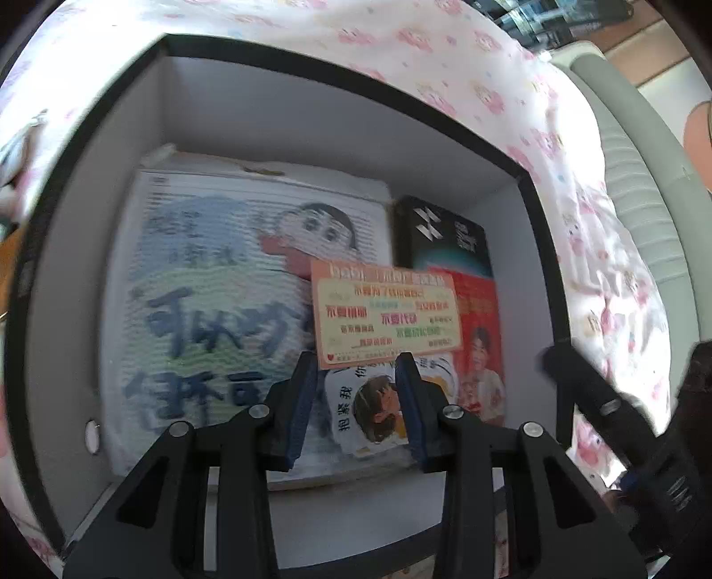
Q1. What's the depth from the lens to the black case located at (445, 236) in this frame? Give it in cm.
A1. 20.6 cm

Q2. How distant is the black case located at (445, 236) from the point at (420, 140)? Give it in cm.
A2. 7.9 cm

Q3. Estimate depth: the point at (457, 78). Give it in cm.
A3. 40.1 cm

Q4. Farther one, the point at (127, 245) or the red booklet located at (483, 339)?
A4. The red booklet located at (483, 339)

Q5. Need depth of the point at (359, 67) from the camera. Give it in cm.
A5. 28.2 cm

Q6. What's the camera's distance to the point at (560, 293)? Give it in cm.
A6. 16.6 cm

